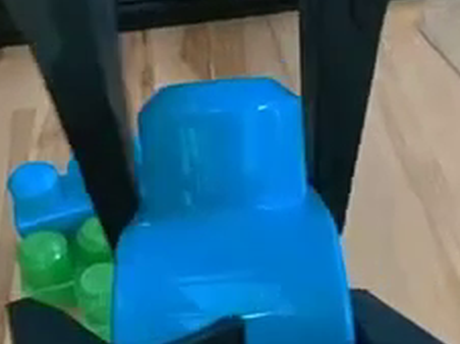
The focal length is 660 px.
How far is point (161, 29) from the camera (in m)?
0.542
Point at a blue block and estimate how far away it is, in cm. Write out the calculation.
Position in the image: (231, 245)
Edges: (112, 314), (347, 286)
Apparent size = sqrt((347 - 112)^2 + (314 - 286)^2) = 237 px
Real size: about 3.3 cm
Distance from the camera = focal length * real size / apparent size = 660 * 3.3 / 237 = 9.2 cm
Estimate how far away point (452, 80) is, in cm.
48.6
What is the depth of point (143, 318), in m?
0.091
